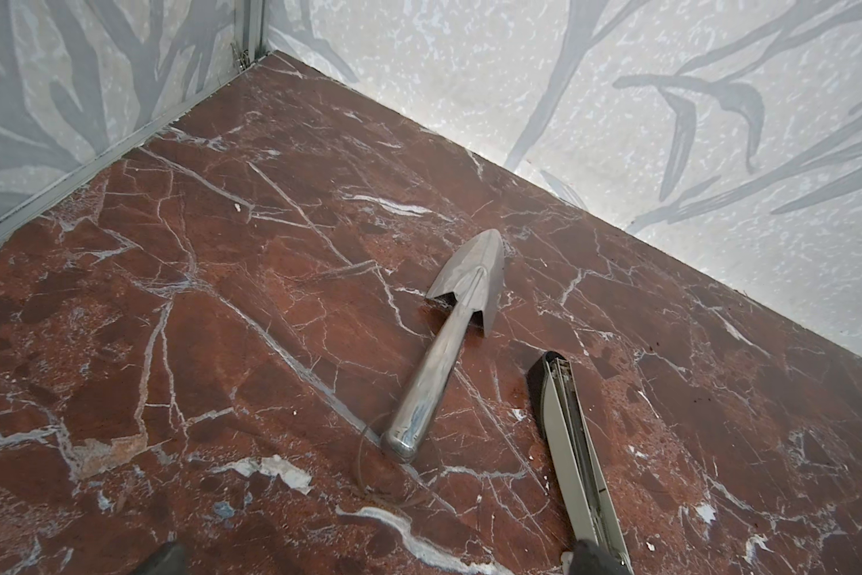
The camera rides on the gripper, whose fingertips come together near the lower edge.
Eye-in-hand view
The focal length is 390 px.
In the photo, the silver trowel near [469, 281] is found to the right of the gripper.
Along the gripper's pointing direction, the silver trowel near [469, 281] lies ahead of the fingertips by 26 cm.
